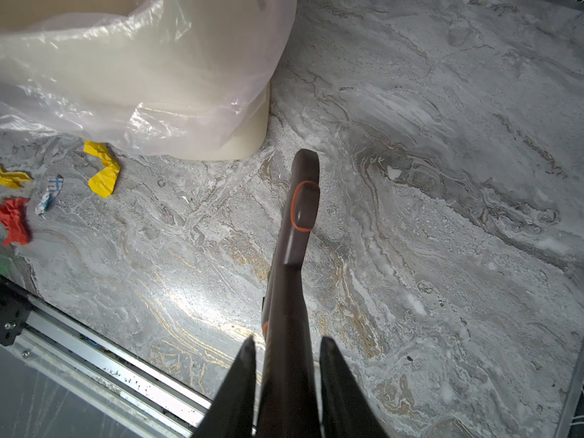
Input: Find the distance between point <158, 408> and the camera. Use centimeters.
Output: 37.7 cm.
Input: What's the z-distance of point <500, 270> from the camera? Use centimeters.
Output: About 34.1 cm from the camera.
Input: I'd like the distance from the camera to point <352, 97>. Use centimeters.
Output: Point <352, 97> sits about 38.5 cm away.
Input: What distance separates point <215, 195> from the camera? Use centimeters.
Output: Looks like 39.5 cm.
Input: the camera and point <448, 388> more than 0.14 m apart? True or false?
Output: true
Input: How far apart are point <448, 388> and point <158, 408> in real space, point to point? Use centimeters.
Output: They're about 42.0 cm apart.
